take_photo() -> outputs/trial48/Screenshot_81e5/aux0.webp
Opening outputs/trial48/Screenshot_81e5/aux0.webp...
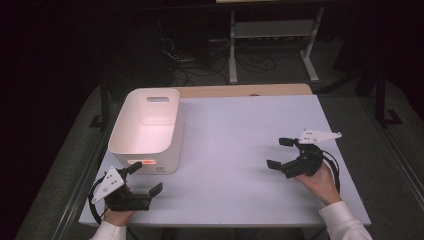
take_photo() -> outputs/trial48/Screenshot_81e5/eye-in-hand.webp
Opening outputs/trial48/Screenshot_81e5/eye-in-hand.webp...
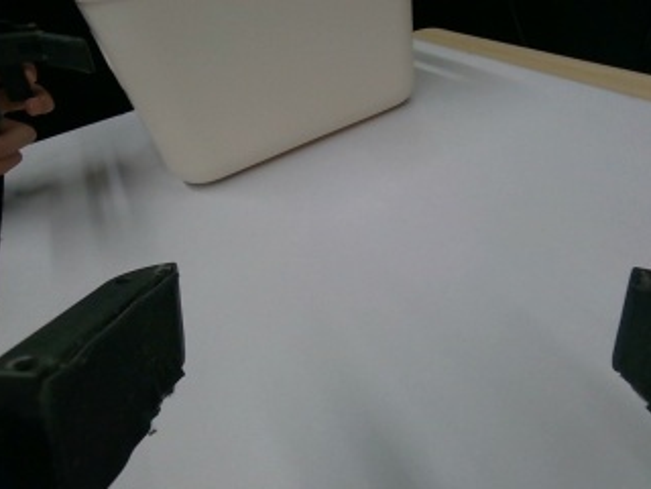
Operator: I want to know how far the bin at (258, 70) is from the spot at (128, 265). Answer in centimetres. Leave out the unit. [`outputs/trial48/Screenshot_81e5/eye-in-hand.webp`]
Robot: 17
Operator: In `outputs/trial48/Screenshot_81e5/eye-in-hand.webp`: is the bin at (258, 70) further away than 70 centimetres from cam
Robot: No.
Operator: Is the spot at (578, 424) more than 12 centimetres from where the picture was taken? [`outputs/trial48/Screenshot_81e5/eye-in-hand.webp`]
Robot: Yes.
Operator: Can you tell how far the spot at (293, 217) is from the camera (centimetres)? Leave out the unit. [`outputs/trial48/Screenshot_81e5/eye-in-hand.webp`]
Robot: 32
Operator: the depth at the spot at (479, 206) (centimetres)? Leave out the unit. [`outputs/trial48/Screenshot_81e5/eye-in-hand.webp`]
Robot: 28
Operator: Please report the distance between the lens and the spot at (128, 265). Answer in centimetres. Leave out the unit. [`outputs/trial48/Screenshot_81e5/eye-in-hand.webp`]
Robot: 32
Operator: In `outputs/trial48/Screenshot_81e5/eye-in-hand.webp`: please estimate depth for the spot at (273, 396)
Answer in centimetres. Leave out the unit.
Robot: 21
